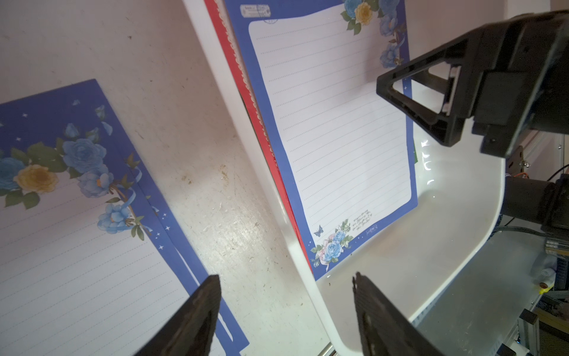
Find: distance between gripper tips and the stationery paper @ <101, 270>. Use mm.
141 mm in a straight line.
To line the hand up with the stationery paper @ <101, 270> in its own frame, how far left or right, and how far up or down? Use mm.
The gripper should go 132 mm left and 33 mm down.
